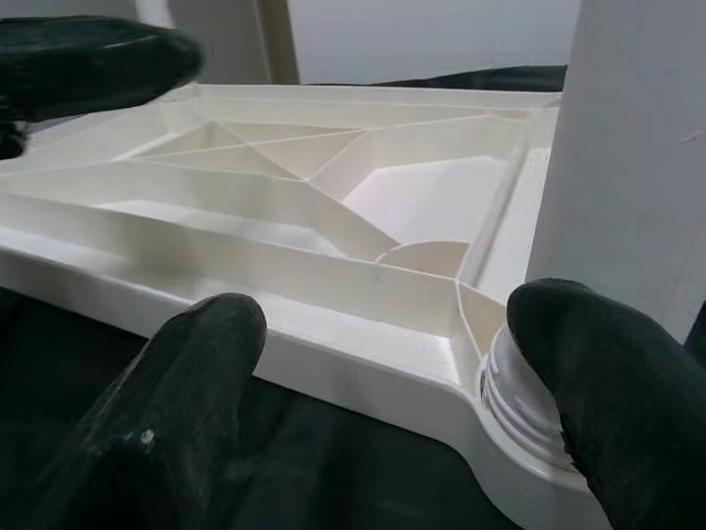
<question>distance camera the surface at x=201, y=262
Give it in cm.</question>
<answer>I'd estimate 19.6 centimetres.</answer>
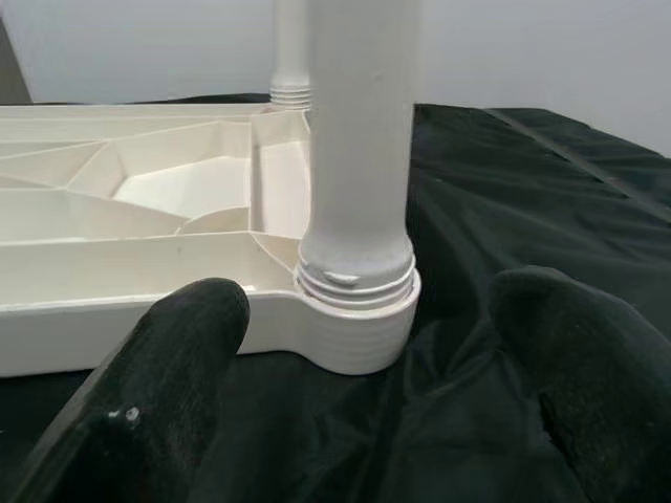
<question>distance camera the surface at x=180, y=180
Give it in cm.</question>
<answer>I'd estimate 31.4 centimetres.</answer>
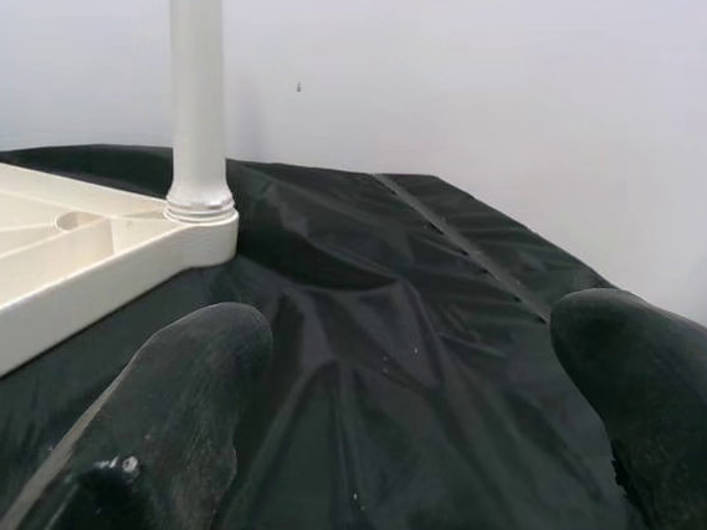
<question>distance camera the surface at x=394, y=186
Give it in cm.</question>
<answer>I'd estimate 58.8 centimetres.</answer>
